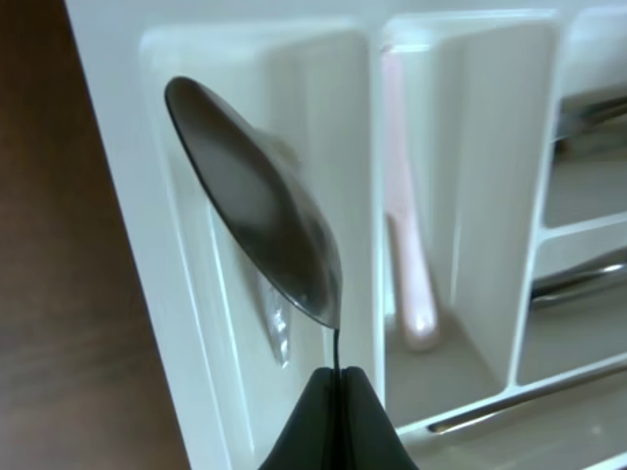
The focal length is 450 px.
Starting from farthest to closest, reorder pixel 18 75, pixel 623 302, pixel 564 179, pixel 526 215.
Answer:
pixel 623 302, pixel 564 179, pixel 526 215, pixel 18 75

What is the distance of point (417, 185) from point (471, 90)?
0.05 metres

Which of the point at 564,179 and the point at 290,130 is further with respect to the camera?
the point at 564,179

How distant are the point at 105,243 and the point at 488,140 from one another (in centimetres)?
18.3

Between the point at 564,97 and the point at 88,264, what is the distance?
0.838 ft

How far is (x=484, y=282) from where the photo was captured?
0.777 feet

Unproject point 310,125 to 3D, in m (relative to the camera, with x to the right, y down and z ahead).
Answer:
(-0.001, -0.048, 0.192)

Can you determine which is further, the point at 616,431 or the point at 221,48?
the point at 616,431

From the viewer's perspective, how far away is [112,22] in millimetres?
131

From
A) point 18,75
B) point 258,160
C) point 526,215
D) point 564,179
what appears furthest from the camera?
point 564,179

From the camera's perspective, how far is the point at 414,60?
0.20 meters

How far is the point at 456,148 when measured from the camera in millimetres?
226

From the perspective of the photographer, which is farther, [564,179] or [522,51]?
[564,179]

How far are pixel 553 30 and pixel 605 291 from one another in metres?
0.21

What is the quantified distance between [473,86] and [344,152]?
8.0cm

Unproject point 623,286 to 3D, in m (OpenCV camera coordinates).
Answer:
(0.222, 0.037, 0.302)

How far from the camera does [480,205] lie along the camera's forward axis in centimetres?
22.5

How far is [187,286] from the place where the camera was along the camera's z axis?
170 millimetres

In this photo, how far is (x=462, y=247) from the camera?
245 mm

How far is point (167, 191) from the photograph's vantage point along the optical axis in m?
0.16

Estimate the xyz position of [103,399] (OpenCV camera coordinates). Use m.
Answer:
(-0.107, 0.084, 0.232)

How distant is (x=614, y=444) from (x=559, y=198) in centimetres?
22.0

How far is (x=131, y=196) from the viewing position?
5.97 inches
